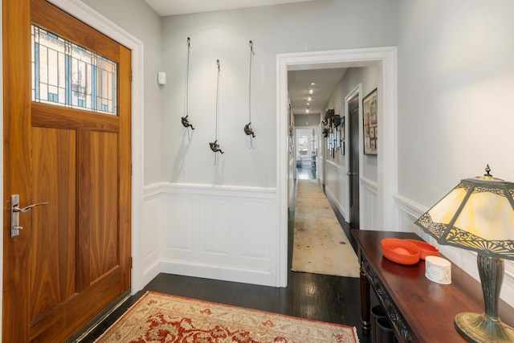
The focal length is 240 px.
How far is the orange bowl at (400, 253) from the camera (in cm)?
131.8
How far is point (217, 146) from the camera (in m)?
2.447
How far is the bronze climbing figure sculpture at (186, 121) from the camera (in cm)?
248.6
